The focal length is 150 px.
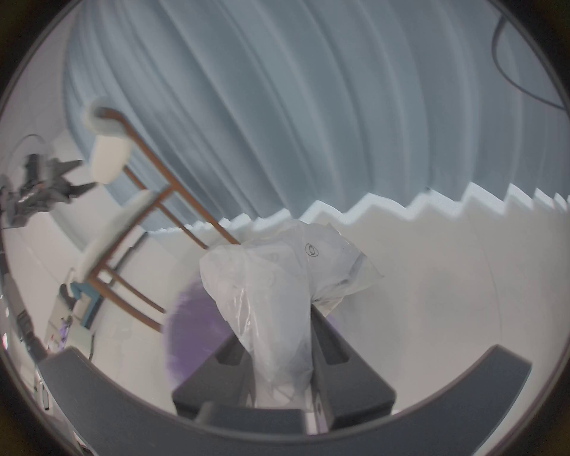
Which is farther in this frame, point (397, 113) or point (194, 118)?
point (194, 118)

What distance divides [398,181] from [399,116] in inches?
8.02

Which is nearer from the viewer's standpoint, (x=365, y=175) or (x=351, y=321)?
(x=351, y=321)

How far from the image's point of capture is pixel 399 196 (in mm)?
425

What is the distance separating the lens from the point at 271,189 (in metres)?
0.631

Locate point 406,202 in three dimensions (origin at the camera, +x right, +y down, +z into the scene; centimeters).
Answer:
(39.0, -8.2, 40.9)

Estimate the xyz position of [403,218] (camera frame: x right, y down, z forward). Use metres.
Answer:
(0.355, -0.031, 0.388)

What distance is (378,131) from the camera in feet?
1.139

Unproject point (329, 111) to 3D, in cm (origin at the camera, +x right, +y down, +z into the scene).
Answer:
(10.8, -28.6, 31.2)

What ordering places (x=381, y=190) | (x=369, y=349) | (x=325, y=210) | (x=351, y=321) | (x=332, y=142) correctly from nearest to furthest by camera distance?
(x=369, y=349) → (x=351, y=321) → (x=332, y=142) → (x=381, y=190) → (x=325, y=210)

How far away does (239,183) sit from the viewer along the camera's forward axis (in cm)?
62.3

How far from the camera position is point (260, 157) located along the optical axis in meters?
0.435

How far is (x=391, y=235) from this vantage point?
1.244ft

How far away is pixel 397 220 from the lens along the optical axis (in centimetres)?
39.6

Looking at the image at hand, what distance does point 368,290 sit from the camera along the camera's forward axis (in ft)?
1.053

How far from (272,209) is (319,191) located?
235 mm

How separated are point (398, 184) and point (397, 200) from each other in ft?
0.179

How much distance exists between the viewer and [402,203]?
421 millimetres

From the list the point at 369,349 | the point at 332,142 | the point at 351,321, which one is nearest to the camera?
the point at 369,349

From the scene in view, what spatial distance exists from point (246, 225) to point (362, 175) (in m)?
0.608

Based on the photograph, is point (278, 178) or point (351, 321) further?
point (278, 178)

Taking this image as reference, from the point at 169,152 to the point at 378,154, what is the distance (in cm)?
89.3

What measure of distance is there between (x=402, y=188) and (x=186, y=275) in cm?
104.0
